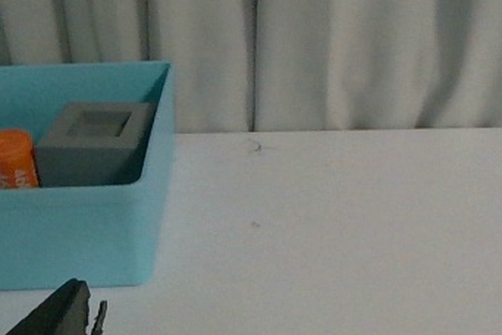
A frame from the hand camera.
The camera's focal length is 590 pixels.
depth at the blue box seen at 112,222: 430 mm
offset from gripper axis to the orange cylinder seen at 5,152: Left 220 mm, down 176 mm
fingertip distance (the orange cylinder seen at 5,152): 449 mm
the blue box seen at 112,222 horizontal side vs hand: Left
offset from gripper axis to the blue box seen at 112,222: Left 114 mm, down 190 mm
